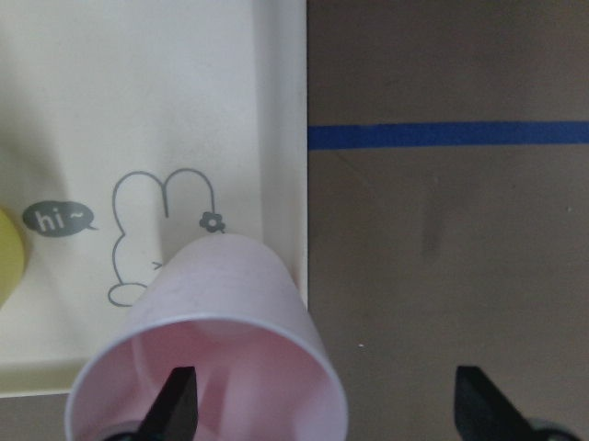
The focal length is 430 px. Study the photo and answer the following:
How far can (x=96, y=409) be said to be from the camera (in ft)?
0.41

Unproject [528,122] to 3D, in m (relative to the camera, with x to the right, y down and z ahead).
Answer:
(0.100, -0.043, 0.185)

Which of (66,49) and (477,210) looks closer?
(66,49)

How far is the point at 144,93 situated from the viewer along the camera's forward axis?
16.5 cm

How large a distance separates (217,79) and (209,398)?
12.7 cm

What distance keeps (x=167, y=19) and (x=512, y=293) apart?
0.655ft

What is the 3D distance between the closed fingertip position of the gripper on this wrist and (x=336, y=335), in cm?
5.4

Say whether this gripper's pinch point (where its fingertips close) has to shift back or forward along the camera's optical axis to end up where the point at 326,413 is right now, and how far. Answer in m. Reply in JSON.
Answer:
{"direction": "back", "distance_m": 0.025}

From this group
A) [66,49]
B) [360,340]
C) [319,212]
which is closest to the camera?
[66,49]

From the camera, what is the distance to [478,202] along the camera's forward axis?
0.20 metres

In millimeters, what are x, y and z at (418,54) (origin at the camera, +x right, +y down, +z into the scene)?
(49, -67, 171)

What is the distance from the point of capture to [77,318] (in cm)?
19.6

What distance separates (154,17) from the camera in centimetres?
15.6

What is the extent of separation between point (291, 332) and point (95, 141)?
0.12 meters

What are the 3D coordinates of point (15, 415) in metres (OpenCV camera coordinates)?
(-0.141, 0.097, 0.212)

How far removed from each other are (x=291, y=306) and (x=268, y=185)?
6.4cm

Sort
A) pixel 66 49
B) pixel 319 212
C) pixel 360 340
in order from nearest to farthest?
pixel 66 49
pixel 319 212
pixel 360 340

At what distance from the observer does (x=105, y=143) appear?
170mm

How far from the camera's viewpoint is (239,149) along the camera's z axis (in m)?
0.17

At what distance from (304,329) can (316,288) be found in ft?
0.27

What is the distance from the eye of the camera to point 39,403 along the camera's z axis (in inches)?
8.31

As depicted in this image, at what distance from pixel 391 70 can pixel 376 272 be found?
3.58 inches

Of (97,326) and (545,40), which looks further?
(97,326)

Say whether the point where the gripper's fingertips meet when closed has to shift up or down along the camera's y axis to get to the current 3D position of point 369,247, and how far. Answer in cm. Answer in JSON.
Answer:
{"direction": "up", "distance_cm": 4.6}

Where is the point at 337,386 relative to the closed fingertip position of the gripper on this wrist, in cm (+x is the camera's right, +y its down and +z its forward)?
(-0.1, -1.2, -4.3)

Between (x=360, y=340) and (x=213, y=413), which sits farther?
(x=360, y=340)

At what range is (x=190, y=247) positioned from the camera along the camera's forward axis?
176mm
